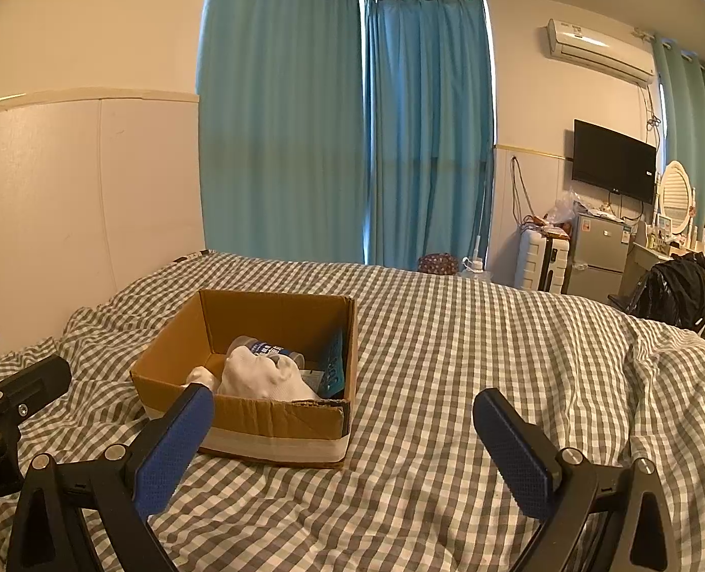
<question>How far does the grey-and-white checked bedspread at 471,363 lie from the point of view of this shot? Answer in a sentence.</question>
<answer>From the lens, the grey-and-white checked bedspread at 471,363 is about 0.42 meters away.</answer>
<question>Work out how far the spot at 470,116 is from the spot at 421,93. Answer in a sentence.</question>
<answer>The spot at 421,93 lies at a distance from the spot at 470,116 of about 0.40 meters.</answer>
